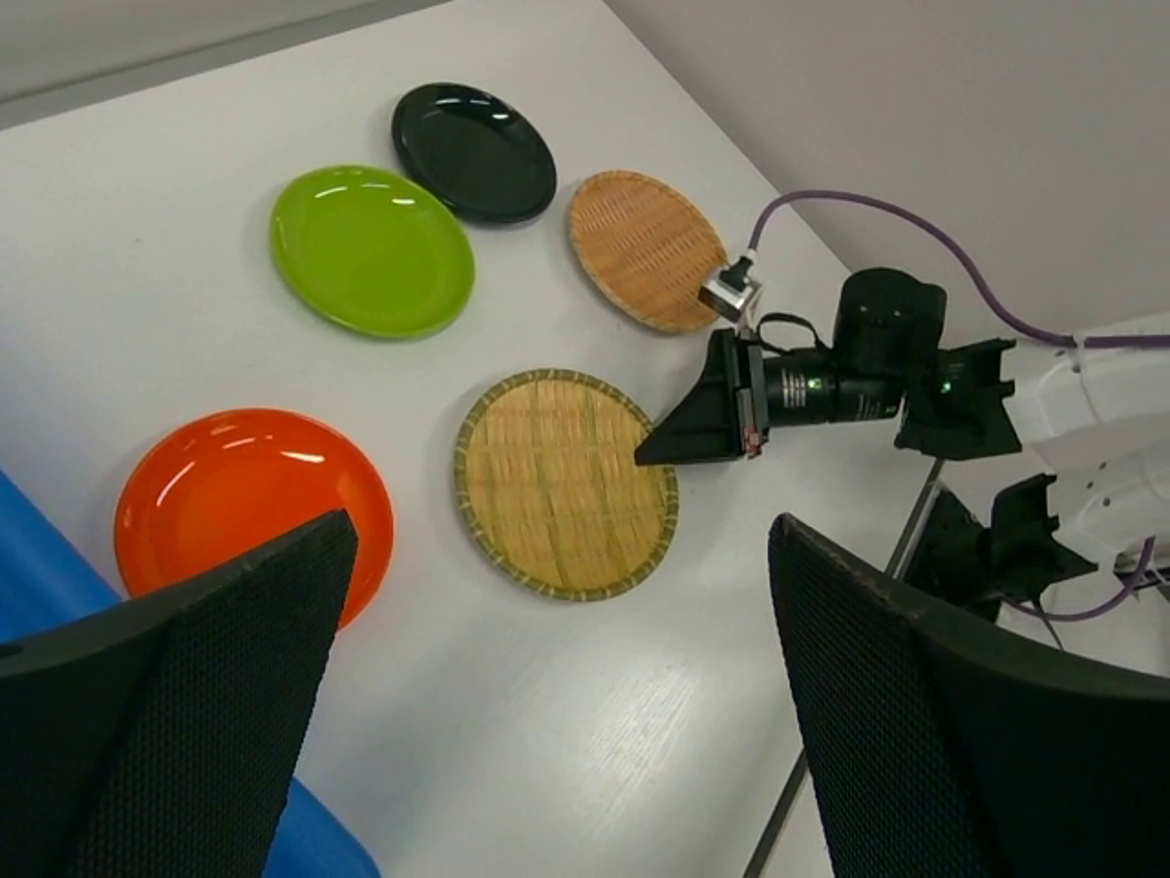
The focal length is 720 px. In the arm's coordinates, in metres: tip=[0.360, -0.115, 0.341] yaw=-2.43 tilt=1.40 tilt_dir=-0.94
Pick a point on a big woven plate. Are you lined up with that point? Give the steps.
Big woven plate: at (558, 503)
Where the gripper would land if lowered vertically: (322, 718)
Gap right in the image ≈ 0.136 m
Gap up in the image ≈ 0.156 m
Image right, in the arm's axes = (cos(yaw), sin(yaw)) = (cos(-2.43), sin(-2.43)) = (-0.757, -0.653)
Image up, in the arm's axes = (-sin(yaw), cos(yaw)) = (0.653, -0.757)
Move = gap right · image right + gap up · image up = 0.136 · (-0.757, -0.653) + 0.156 · (0.653, -0.757) = (-0.001, -0.207) m
Goal = tip + move = (0.360, -0.115) + (-0.001, -0.207) = (0.359, -0.322) m
Distance to move = √((-0.001)² + (-0.207)²) = 0.207 m
Lined up (within 0.02 m)? 0.207 ≥ 0.02, so no
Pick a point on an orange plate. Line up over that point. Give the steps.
Orange plate: at (233, 480)
Where the gripper would land if lowered vertically: (322, 718)
Gap right in the image ≈ -0.077 m
Gap up in the image ≈ 0.128 m
Image right, in the arm's axes = (cos(yaw), sin(yaw)) = (cos(-2.43), sin(-2.43)) = (-0.757, -0.653)
Image up, in the arm's axes = (-sin(yaw), cos(yaw)) = (0.653, -0.757)
Move = gap right · image right + gap up · image up = -0.077 · (-0.757, -0.653) + 0.128 · (0.653, -0.757) = (0.142, -0.047) m
Goal = tip + move = (0.360, -0.115) + (0.142, -0.047) = (0.502, -0.162) m
Distance to move = √(0.142² + (-0.047)²) = 0.150 m
Lined up already (within 0.02 m)? 0.150 ≥ 0.02, so no
